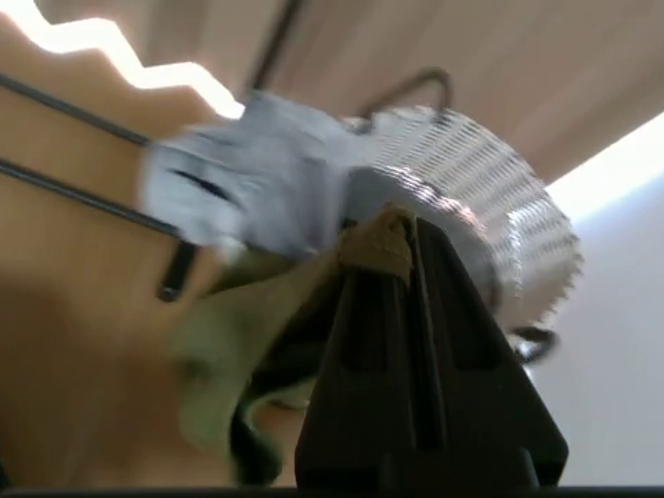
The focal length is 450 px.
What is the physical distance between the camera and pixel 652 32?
2.363ft

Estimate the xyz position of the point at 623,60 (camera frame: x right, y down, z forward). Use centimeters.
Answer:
(52.9, -34.4, 77.1)

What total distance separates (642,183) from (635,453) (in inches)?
18.95

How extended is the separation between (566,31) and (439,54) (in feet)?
0.773

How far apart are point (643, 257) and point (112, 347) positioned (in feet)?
2.974

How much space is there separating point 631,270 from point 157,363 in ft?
2.740

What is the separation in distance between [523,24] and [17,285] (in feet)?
3.086

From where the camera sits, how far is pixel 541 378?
87.5 centimetres

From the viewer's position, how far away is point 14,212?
0.724 m

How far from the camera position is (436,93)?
0.946 meters

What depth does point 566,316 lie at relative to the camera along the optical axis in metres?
0.864

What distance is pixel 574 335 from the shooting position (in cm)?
83.4

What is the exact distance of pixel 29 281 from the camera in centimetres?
70.3

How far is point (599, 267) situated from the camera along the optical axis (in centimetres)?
83.2

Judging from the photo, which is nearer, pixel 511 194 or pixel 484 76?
pixel 511 194

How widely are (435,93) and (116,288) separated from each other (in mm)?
716

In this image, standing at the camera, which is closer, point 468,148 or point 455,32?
point 468,148

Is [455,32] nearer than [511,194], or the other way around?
[511,194]

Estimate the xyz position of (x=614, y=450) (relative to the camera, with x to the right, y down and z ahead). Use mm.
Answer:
(477, 340, 715)

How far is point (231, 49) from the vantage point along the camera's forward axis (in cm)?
93.5

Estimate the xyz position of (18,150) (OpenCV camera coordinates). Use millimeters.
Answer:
(-495, -157, 755)
